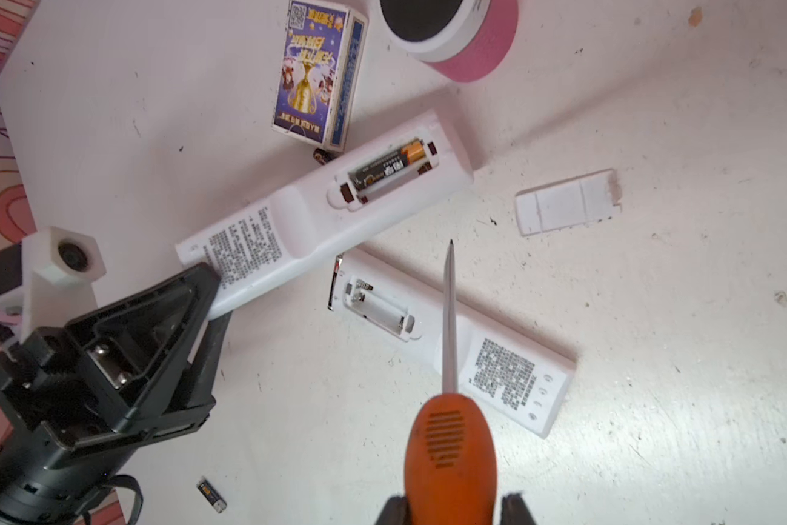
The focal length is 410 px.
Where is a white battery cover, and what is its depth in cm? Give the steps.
Location: (566, 202)
Edges: (515, 217), (617, 191)
Apparent span = sqrt((617 - 515)^2 + (217 - 191)^2) = 105 px
Physical span: about 6.1 cm
Distance = focal length * physical span / apparent span = 410 * 6.1 / 105 = 23.8 cm
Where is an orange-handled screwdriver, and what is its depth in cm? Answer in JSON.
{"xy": [449, 438], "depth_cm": 9.5}
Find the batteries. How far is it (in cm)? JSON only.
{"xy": [387, 168], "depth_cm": 23.7}
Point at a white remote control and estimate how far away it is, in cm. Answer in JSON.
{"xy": [323, 212], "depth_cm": 23.5}
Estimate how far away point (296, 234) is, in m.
0.235
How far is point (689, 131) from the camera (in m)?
0.208
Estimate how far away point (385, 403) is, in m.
0.325
